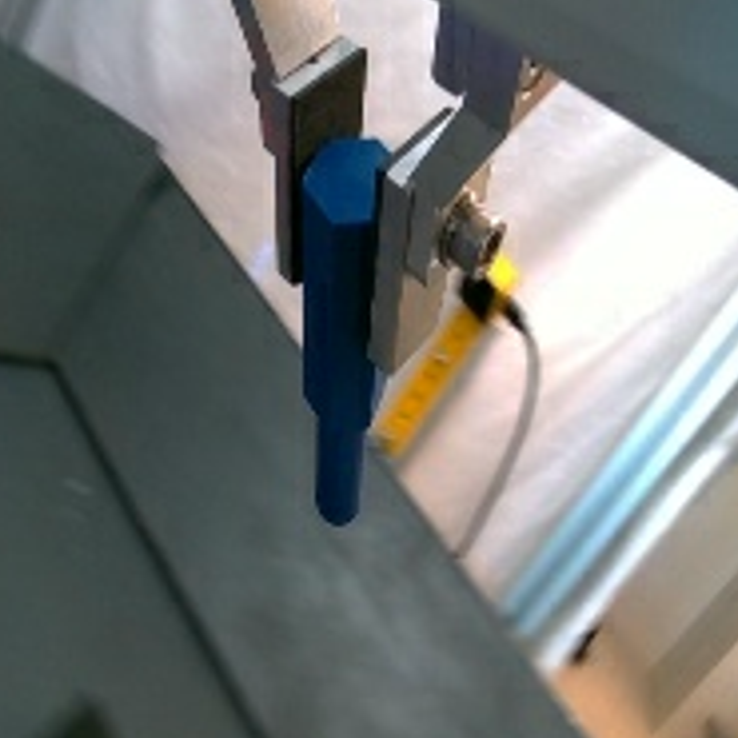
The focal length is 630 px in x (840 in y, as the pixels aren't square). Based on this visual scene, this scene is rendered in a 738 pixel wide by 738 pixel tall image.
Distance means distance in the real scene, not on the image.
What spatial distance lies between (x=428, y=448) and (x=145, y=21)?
0.577 meters

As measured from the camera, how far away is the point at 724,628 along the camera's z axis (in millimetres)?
3269

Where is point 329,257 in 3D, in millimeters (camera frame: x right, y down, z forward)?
(-9, -17, 133)

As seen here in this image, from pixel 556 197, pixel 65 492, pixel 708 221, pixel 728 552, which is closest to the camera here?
pixel 65 492

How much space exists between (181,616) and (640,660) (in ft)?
11.756

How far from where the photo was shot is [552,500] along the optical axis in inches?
23.84

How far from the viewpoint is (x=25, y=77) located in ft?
1.745

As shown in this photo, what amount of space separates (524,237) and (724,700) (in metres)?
3.207

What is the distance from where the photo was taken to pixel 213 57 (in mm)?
787

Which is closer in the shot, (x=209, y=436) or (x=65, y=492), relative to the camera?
(x=65, y=492)

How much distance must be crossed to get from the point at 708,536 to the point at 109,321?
3.732m

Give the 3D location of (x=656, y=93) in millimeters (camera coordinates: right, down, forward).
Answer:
(29, -21, 67)

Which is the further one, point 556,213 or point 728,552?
point 728,552

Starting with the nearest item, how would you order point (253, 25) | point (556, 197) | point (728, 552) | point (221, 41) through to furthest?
point (253, 25) < point (556, 197) < point (221, 41) < point (728, 552)

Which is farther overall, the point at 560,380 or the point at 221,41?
the point at 221,41

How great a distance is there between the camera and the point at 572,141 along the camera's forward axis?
632 mm

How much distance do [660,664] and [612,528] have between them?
10.942ft

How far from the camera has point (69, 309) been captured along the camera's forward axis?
1.924ft

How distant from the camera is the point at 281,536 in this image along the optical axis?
530mm

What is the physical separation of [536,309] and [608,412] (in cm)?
9.9

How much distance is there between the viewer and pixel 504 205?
25.42 inches

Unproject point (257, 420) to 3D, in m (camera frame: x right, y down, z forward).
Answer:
(-0.104, 0.037, 0.575)

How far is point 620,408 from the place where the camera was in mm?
595
